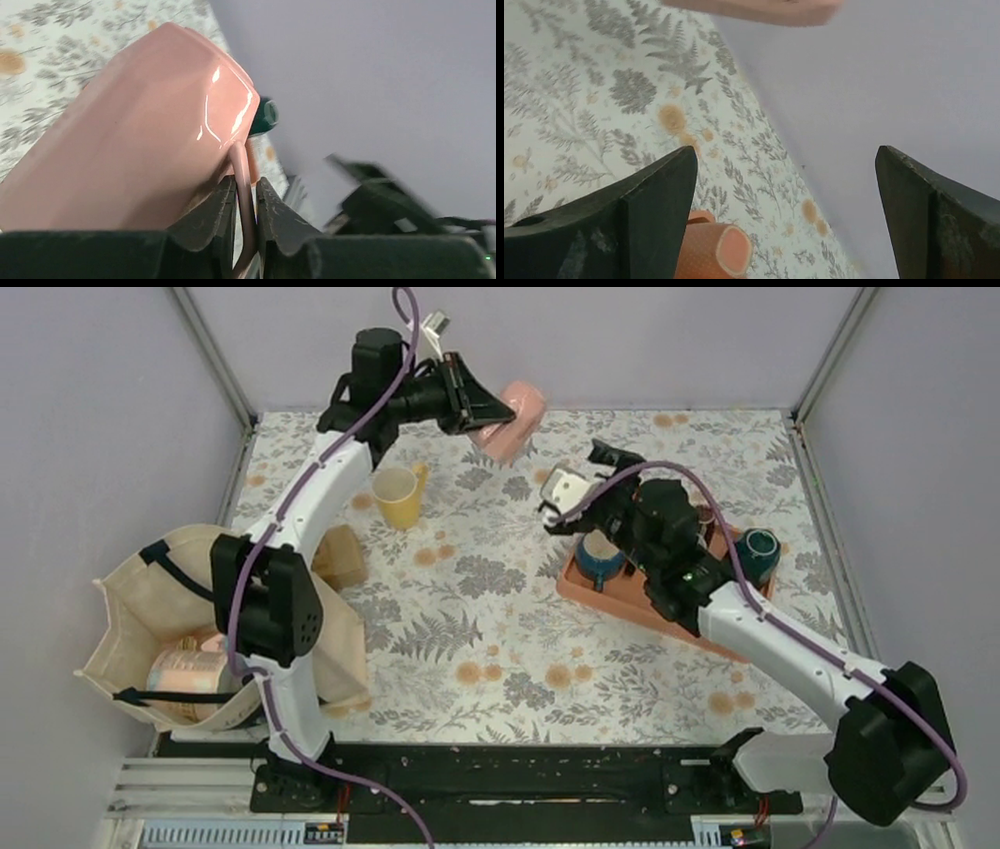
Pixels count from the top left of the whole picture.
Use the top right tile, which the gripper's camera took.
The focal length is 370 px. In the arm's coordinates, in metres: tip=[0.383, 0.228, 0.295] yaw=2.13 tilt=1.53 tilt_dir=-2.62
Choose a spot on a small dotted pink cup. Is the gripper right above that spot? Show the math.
Small dotted pink cup: at (713, 254)
Spot straight below the gripper: (523, 270)
Gap right in the image ≈ 0.113 m
Gap up in the image ≈ 0.018 m
Image right, in the arm's axes = (cos(yaw), sin(yaw)) = (cos(2.13), sin(2.13)) = (-0.531, 0.848)
Image up, in the arm's axes = (-sin(yaw), cos(yaw)) = (-0.848, -0.531)
Move = gap right × image right + gap up × image up = 0.113 × (-0.531, 0.848) + 0.018 × (-0.848, -0.531) = (-0.075, 0.086) m
New position = tip + move = (0.383, 0.228) + (-0.075, 0.086) = (0.308, 0.314) m
Length of the move = √((-0.075)² + 0.086²) = 0.114 m
Lined up (within 0.02 m)? 0.114 ≥ 0.02, so no
